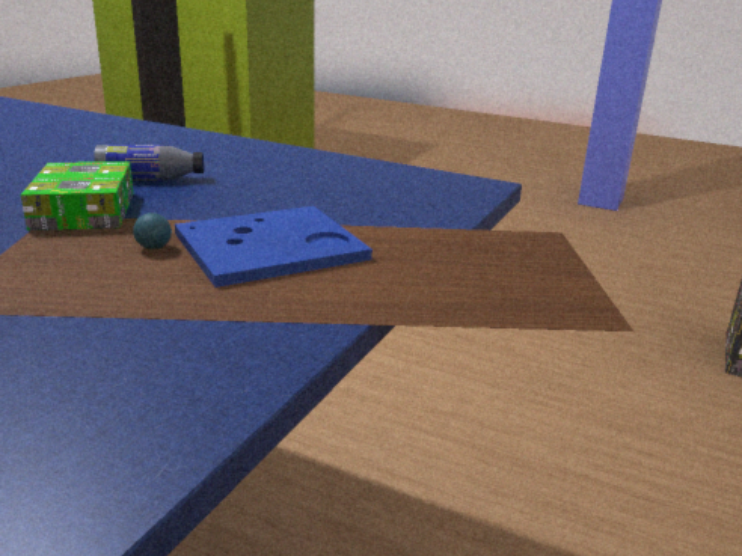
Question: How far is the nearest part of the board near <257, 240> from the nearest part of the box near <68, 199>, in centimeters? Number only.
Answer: 6.9

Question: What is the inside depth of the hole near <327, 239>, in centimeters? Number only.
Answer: 0.6

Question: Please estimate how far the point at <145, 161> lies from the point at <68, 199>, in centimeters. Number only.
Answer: 18.8

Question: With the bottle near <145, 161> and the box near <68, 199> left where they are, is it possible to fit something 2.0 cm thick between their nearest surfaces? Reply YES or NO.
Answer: YES

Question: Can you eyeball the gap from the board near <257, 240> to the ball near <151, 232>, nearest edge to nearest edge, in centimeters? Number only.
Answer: 1.2

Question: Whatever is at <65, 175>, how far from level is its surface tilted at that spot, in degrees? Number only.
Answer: 0

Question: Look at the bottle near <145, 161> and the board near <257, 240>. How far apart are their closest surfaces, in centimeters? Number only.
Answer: 19.0

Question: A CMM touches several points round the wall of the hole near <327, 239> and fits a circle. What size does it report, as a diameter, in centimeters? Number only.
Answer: 4.9

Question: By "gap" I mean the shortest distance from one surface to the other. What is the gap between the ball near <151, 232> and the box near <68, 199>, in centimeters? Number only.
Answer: 6.0

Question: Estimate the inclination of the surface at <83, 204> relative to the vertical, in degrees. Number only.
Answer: 0

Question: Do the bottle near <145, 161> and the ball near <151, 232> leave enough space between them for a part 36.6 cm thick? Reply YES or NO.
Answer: NO

